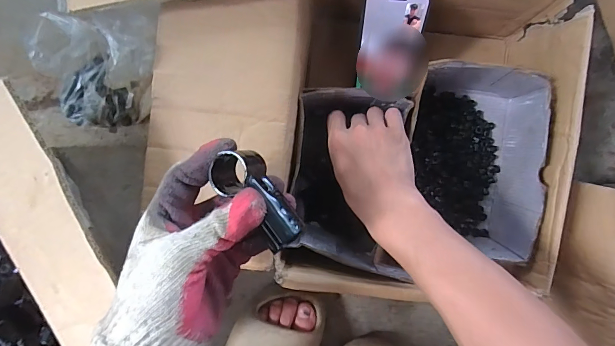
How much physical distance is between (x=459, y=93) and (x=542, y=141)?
0.129 m

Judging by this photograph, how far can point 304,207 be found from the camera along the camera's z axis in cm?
48.2

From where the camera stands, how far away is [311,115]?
0.470m

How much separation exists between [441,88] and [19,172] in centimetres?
45.8

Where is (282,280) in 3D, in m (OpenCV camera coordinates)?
(-0.023, 0.106, 0.366)

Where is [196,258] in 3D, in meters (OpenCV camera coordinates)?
(-0.070, 0.054, 0.239)

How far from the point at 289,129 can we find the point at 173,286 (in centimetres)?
18.6

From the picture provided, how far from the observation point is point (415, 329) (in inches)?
19.69

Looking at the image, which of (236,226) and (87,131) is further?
(87,131)

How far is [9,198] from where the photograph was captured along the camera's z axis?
338 millimetres

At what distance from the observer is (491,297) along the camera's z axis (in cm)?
26.7

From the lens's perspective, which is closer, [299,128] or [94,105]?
[299,128]

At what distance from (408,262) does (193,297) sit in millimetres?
172

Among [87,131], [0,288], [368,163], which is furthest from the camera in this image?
[87,131]

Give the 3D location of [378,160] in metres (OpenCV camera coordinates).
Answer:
(0.070, -0.012, 0.342)

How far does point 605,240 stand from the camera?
1.225 ft

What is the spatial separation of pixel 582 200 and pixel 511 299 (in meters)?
0.228

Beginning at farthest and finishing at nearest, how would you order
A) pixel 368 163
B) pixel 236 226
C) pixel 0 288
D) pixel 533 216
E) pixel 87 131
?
pixel 87 131, pixel 0 288, pixel 533 216, pixel 368 163, pixel 236 226

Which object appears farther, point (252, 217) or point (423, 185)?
point (423, 185)

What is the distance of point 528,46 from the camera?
427 mm

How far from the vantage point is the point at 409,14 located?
372 millimetres

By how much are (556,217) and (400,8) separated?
0.276 metres

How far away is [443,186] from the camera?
45.8 centimetres
